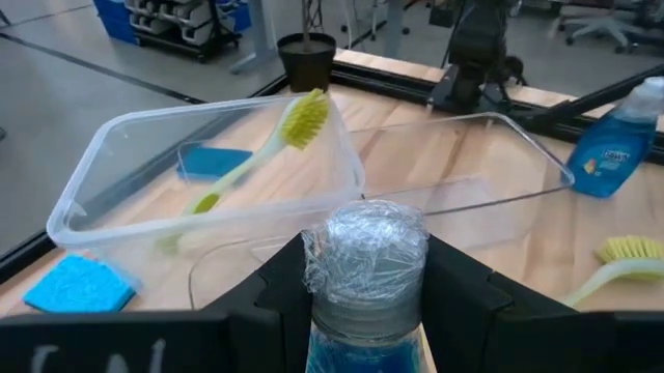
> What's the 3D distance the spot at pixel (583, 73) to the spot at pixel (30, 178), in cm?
About 384.2 centimetres.
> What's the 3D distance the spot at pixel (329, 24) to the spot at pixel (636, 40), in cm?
About 272.6 centimetres.
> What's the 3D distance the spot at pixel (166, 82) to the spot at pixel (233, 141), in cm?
About 265.5 centimetres.
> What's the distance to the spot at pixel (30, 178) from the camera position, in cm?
About 179.5 centimetres.
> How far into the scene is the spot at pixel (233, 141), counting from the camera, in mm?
About 410 millimetres.
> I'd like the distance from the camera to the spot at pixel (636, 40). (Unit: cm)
About 288.8 centimetres.
